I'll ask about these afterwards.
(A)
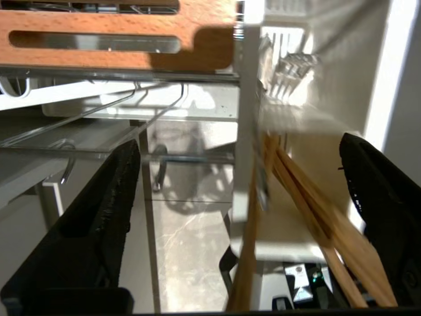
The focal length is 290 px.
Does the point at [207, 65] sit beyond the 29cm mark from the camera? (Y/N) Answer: N
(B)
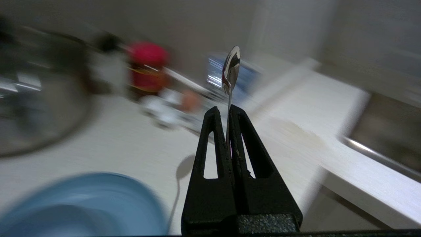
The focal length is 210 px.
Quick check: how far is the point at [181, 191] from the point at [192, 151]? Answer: approximately 9cm
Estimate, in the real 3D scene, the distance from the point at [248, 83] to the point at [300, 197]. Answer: approximately 23cm
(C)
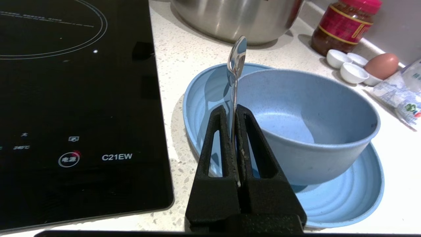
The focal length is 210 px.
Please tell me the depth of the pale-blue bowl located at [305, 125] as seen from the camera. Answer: approximately 23cm
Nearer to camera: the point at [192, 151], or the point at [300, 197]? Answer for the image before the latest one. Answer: the point at [300, 197]
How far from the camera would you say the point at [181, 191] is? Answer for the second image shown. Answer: approximately 34cm
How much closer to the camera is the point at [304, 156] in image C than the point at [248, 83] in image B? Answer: 30cm
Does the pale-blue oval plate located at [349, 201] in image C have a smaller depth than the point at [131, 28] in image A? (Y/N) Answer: N
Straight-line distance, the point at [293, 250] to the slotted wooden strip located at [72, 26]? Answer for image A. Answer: approximately 18cm
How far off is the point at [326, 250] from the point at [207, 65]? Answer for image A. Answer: approximately 13cm
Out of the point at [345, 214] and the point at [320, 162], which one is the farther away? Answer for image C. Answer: the point at [345, 214]
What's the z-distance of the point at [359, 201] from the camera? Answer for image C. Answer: approximately 18cm
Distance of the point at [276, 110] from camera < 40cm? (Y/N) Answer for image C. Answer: Y
